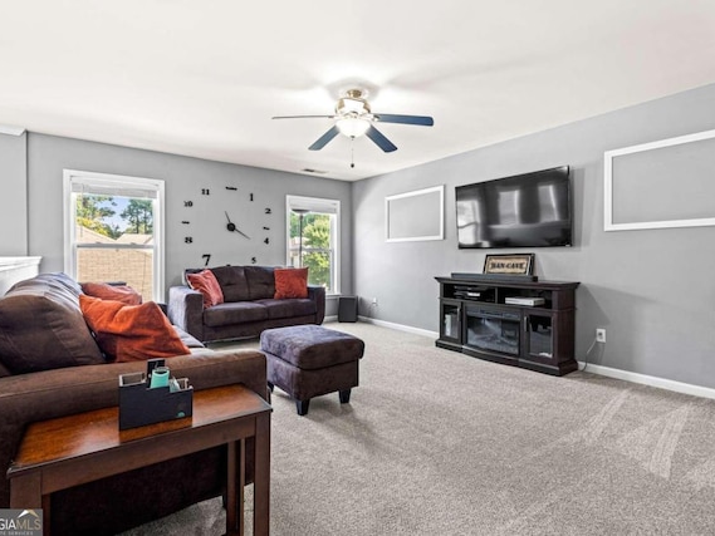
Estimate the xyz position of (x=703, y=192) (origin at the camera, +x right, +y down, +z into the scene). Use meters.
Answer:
(2.71, -0.59, 3.03)

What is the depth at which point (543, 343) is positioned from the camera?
375 cm

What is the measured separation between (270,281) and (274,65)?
3328mm

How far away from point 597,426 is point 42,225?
5.60 m

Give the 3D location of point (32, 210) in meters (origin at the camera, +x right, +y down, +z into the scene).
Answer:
(-3.55, -0.63, 4.36)

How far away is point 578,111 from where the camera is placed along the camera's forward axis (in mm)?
3604

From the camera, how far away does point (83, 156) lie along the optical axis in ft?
15.3

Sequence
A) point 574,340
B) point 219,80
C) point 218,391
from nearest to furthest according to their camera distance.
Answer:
1. point 218,391
2. point 219,80
3. point 574,340

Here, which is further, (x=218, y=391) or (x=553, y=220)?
(x=553, y=220)

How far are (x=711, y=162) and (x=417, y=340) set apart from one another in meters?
3.41

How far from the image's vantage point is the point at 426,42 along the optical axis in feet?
8.17

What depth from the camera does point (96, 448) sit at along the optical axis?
1072 mm

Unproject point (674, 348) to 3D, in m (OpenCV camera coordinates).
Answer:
(2.61, 0.66, 3.19)

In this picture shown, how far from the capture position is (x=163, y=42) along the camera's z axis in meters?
2.53

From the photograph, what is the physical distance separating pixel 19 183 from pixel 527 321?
18.0ft

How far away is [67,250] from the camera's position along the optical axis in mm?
4562

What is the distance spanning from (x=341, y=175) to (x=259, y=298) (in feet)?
7.96

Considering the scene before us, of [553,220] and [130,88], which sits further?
[553,220]

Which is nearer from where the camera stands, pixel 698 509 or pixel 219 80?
pixel 698 509

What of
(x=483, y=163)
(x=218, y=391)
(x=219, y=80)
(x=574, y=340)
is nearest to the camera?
(x=218, y=391)

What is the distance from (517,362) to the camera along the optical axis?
3889 mm

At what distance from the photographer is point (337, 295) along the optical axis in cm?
676

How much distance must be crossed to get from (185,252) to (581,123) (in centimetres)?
492
